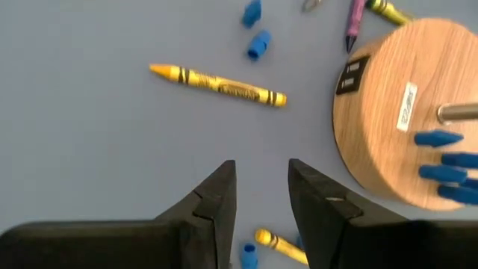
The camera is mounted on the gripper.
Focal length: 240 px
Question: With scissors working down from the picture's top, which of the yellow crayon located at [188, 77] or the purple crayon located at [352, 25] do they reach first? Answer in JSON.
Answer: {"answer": "the purple crayon"}

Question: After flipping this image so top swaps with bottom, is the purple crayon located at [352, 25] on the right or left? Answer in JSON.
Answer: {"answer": "right"}

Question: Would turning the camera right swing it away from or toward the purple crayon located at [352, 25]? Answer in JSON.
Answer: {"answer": "toward"}

